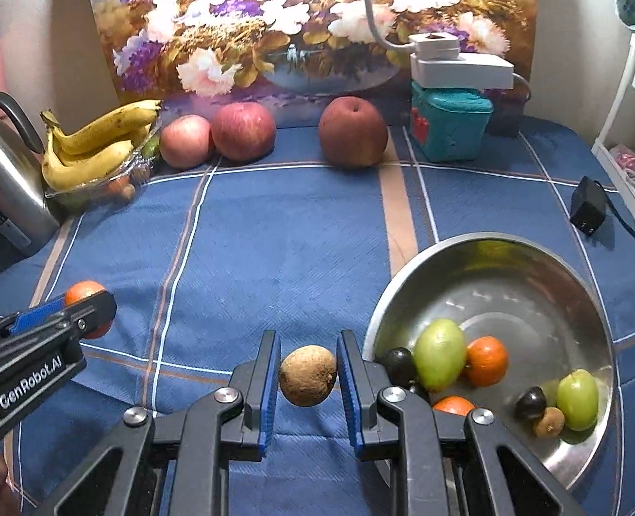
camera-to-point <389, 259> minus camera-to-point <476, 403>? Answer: 2.6 inches
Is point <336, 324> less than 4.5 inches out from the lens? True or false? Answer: False
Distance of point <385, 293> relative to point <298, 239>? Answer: 4.0 inches
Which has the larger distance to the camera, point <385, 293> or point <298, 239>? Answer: Point <298, 239>
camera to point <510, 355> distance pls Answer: 7.8 inches
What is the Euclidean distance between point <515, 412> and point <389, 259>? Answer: 6.7 inches
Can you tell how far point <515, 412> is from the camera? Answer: 6.7 inches
